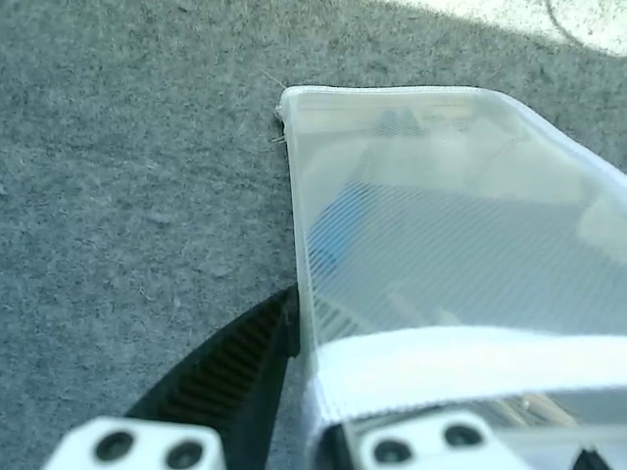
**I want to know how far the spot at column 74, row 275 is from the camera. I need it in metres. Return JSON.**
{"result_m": 0.270}

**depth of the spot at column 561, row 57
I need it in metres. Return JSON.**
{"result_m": 0.261}

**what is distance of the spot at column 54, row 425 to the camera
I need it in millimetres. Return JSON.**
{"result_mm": 279}

